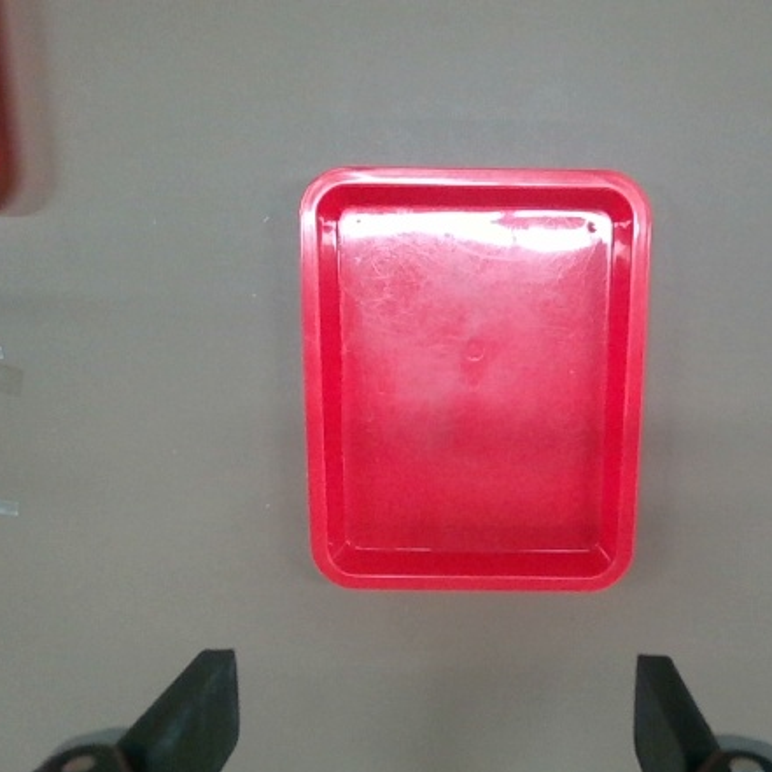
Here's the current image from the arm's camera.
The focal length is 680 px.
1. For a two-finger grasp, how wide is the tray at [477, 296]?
26.2 cm.
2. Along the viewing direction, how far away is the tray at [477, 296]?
54.3 cm.
